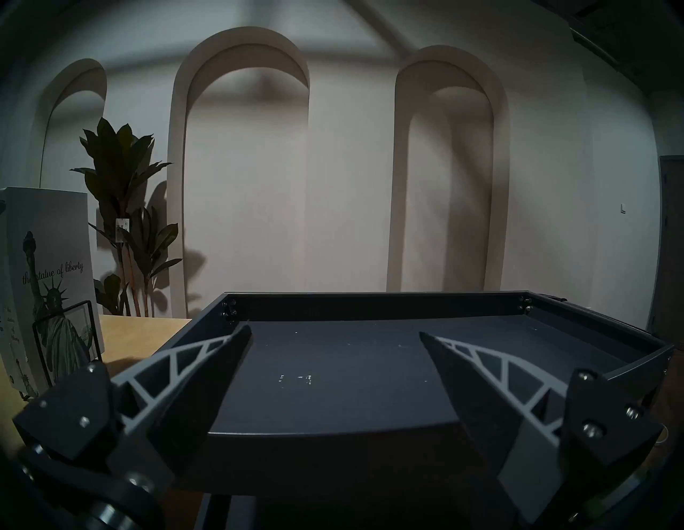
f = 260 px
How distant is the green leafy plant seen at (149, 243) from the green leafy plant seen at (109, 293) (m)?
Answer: 0.345
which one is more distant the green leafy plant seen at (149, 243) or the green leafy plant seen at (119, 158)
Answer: green leafy plant seen at (149, 243)
